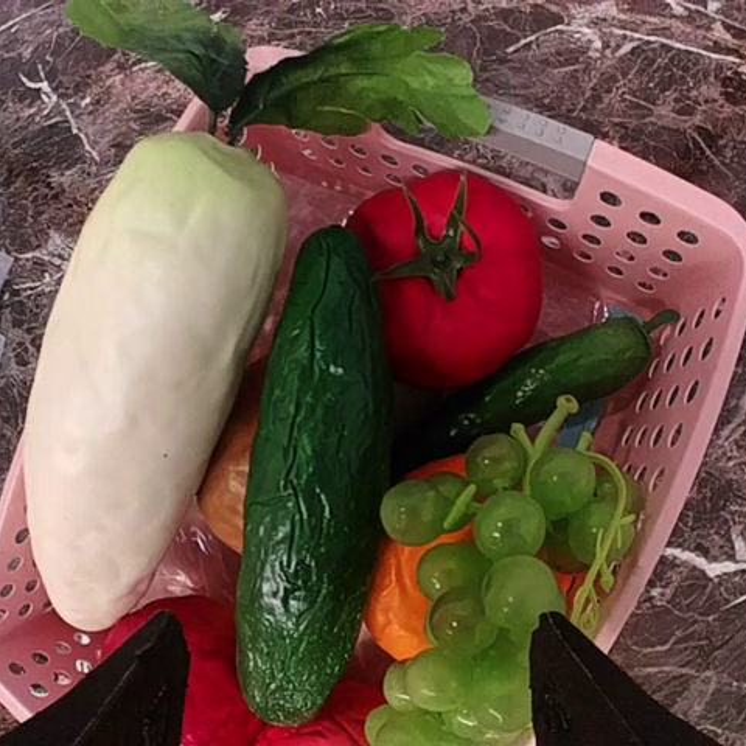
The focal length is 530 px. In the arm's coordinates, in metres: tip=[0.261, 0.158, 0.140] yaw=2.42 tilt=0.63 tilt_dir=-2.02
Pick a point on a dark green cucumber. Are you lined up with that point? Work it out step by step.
Dark green cucumber: at (317, 482)
Going straight down, the gripper lands at: (399, 578)
Offset right in the picture: about -0.020 m
Offset up in the picture: about 0.030 m
Picture right, in the arm's axes = (cos(yaw), sin(yaw)) = (cos(2.42), sin(2.42)) = (-0.751, 0.661)
Picture up, in the arm's axes = (-sin(yaw), cos(yaw)) = (-0.661, -0.751)
Move = offset right * picture right + offset up * picture up = -0.020 * (-0.751, 0.661) + 0.030 * (-0.661, -0.751) = (-0.005, -0.036) m
Target = tip + move = (0.261, 0.158) + (-0.005, -0.036) = (0.256, 0.122) m
Distance to move = sqrt((-0.005)^2 + (-0.036)^2) = 0.036 m
Lined up (within 0.02 m)? 0.036 >= 0.02, so no
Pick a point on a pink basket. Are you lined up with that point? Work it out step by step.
Pink basket: at (642, 241)
Going straight down, the gripper lands at: (399, 578)
Offset right in the picture: about 0.089 m
Offset up in the picture: about 0.109 m
Picture right, in the arm's axes = (cos(yaw), sin(yaw)) = (cos(2.42), sin(2.42)) = (-0.751, 0.661)
Picture up, in the arm's axes = (-sin(yaw), cos(yaw)) = (-0.661, -0.751)
Move = offset right * picture right + offset up * picture up = 0.089 * (-0.751, 0.661) + 0.109 * (-0.661, -0.751) = (-0.139, -0.023) m
Target = tip + move = (0.261, 0.158) + (-0.139, -0.023) = (0.122, 0.135) m
Distance to move = sqrt((-0.139)^2 + (-0.023)^2) = 0.141 m
Lined up (within 0.02 m)? 0.141 >= 0.02, so no
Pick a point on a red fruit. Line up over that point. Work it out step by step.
Red fruit: at (459, 271)
Going straight down, the gripper lands at: (399, 578)
Offset right in the picture: about 0.020 m
Offset up in the picture: about 0.096 m
Picture right, in the arm's axes = (cos(yaw), sin(yaw)) = (cos(2.42), sin(2.42)) = (-0.751, 0.661)
Picture up, in the arm's axes = (-sin(yaw), cos(yaw)) = (-0.661, -0.751)
Move = offset right * picture right + offset up * picture up = 0.020 * (-0.751, 0.661) + 0.096 * (-0.661, -0.751) = (-0.078, -0.059) m
Target = tip + move = (0.261, 0.158) + (-0.078, -0.059) = (0.183, 0.099) m
Distance to move = sqrt((-0.078)^2 + (-0.059)^2) = 0.098 m
Lined up to begin with (within 0.02 m)? 0.098 >= 0.02, so no
